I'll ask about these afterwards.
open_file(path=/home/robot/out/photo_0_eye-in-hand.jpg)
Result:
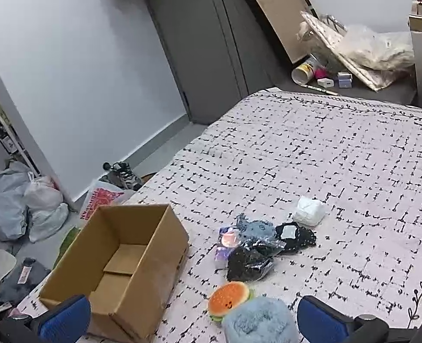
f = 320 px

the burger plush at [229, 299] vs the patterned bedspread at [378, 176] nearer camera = The burger plush.
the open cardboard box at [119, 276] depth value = 51 centimeters.
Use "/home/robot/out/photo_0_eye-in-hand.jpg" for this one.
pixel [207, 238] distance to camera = 53 centimeters.
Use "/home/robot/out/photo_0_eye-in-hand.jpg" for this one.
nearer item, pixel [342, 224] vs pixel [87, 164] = Pixel [342, 224].
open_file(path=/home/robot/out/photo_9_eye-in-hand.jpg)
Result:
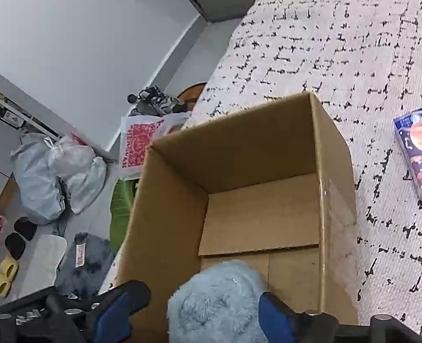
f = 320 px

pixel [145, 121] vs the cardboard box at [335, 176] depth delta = 99 centimeters.
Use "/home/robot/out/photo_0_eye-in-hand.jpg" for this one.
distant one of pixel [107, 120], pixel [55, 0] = Pixel [107, 120].
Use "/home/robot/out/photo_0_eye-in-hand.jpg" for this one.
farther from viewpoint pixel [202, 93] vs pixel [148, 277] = Pixel [202, 93].
